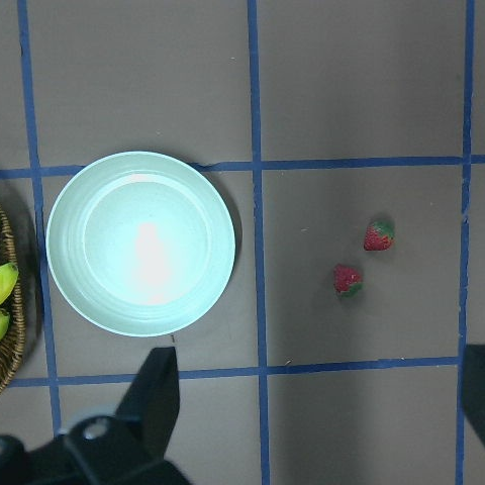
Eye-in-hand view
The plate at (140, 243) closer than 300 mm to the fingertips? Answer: no
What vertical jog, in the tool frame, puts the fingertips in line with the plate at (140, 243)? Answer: down 38 mm
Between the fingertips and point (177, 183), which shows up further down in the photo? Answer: the fingertips
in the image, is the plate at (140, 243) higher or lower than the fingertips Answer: higher
